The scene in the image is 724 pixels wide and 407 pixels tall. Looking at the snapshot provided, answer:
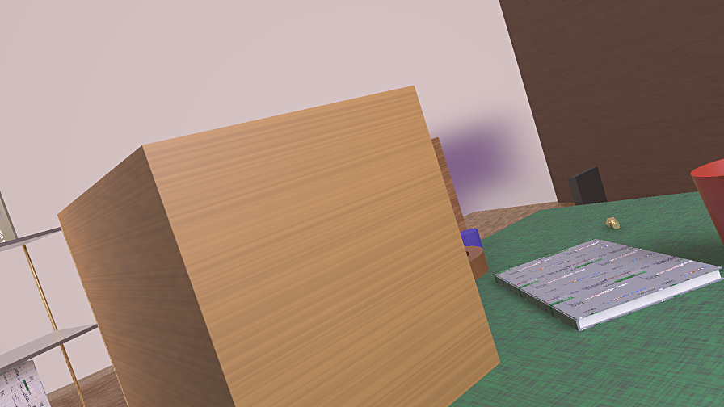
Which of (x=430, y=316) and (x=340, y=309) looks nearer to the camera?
(x=340, y=309)

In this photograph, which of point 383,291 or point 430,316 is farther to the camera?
point 430,316

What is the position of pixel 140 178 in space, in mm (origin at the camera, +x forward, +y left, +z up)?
(272, 117, 13)

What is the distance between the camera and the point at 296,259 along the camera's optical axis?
0.979 ft

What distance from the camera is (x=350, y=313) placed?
1.038 ft

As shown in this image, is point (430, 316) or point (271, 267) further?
point (430, 316)

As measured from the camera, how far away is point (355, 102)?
1.119 feet

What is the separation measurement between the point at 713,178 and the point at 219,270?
0.381 metres

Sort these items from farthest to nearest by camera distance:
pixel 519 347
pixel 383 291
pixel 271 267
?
pixel 519 347 → pixel 383 291 → pixel 271 267

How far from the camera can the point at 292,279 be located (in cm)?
29.6

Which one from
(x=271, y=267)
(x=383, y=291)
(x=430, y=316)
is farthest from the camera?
(x=430, y=316)

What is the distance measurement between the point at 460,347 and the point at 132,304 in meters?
0.238

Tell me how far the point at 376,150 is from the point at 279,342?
0.140 metres

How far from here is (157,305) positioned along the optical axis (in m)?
0.319

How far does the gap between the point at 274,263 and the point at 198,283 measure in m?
0.044

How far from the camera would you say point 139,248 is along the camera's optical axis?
31.2 centimetres

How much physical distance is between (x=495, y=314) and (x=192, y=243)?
0.326m

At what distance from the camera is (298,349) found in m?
0.292

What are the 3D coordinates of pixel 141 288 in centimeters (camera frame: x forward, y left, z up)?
(33.6, 14.4, -5.6)

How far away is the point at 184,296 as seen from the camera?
0.901ft

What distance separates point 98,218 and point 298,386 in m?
0.194

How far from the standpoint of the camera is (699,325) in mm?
354

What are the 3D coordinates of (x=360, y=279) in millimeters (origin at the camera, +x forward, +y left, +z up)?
(325, 1, -48)
